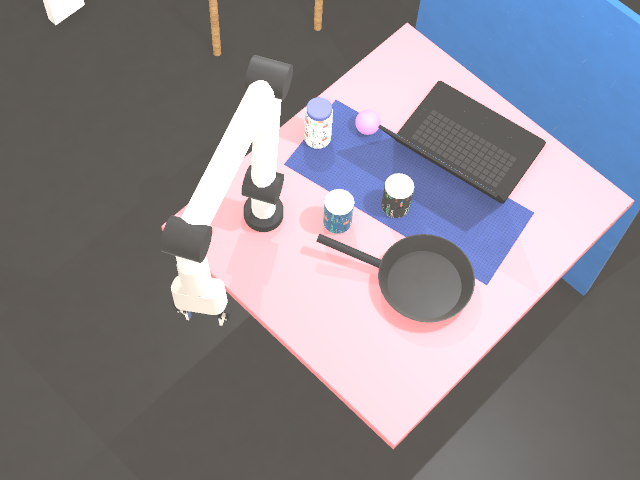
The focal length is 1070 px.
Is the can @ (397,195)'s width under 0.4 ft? yes
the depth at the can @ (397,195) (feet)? 8.7
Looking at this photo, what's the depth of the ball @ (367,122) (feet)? 9.2
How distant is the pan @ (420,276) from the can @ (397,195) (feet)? 0.7
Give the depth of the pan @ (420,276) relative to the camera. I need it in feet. 8.8
